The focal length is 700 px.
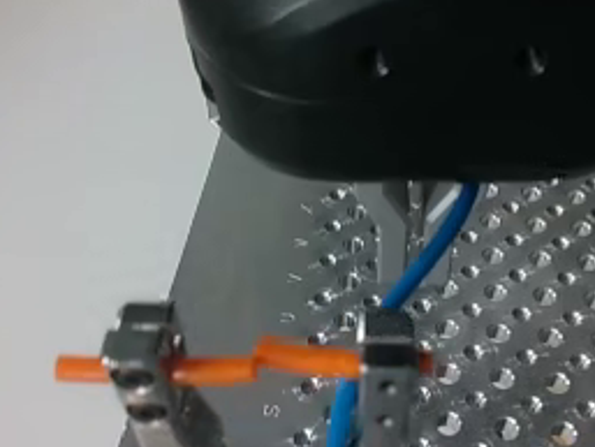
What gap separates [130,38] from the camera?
0.427 meters

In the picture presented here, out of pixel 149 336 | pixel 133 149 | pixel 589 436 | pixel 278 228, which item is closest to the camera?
pixel 149 336

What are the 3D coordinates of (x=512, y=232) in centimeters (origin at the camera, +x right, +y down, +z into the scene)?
(9.5, 0.4, 30.3)

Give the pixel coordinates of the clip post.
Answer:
[385, 394]

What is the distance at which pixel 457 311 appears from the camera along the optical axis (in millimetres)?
276

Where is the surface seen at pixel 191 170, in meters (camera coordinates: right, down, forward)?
(-0.051, -0.026, 0.348)

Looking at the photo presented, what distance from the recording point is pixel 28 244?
31.4 centimetres

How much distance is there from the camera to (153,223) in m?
0.322

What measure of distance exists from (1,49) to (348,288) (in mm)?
265

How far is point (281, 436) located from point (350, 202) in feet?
0.383

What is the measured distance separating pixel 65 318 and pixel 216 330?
0.059m

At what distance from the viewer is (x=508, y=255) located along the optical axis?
294mm

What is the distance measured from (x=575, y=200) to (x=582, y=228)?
0.74 inches

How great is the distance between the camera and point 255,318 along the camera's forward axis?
27.9 centimetres

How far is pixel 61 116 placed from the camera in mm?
377

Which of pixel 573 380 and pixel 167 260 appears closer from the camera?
pixel 573 380

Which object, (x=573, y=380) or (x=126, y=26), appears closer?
(x=573, y=380)

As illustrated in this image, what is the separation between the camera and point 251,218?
316mm
